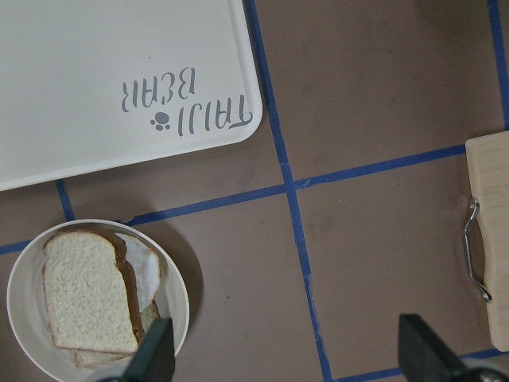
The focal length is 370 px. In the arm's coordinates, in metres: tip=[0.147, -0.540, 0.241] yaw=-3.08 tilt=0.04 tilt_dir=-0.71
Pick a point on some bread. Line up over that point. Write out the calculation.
Bread: at (89, 278)
Where the gripper would land: (274, 225)
Error right in the image ≈ -0.191 m
Error up in the image ≈ -0.045 m
Image right, in the arm's axes = (cos(yaw), sin(yaw)) = (cos(-3.08), sin(-3.08)) = (-0.998, -0.062)
Image up, in the arm's axes = (-sin(yaw), cos(yaw)) = (0.062, -0.998)
Move = error right × image right + error up × image up = -0.191 × (-0.998, -0.062) + (-0.045) × (0.062, -0.998) = (0.188, 0.057) m
New position = tip + move = (0.147, -0.540) + (0.188, 0.057) = (0.335, -0.483) m
Length of the move = √(0.188² + 0.057²) = 0.196 m
Lined up to begin with (within 0.02 m)? 0.196 ≥ 0.02, so no
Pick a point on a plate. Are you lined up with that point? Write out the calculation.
Plate: at (29, 320)
Where the gripper would land: (274, 225)
Error right in the image ≈ -0.280 m
Error up in the image ≈ -0.102 m
Image right, in the arm's axes = (cos(yaw), sin(yaw)) = (cos(-3.08), sin(-3.08)) = (-0.998, -0.062)
Image up, in the arm's axes = (-sin(yaw), cos(yaw)) = (0.062, -0.998)
Move = error right × image right + error up × image up = -0.280 × (-0.998, -0.062) + (-0.102) × (0.062, -0.998) = (0.273, 0.119) m
New position = tip + move = (0.147, -0.540) + (0.273, 0.119) = (0.420, -0.421) m
Length of the move = √(0.273² + 0.119²) = 0.298 m
Lined up (within 0.02 m)? 0.298 ≥ 0.02, so no
